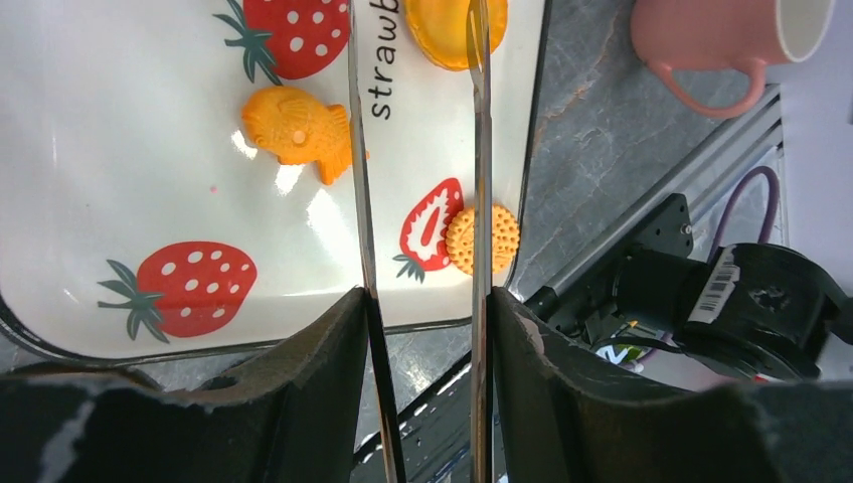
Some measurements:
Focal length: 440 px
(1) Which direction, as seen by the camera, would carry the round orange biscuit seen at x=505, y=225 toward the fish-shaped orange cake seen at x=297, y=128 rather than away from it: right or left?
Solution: left
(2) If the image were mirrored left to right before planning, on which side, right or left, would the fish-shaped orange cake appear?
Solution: right
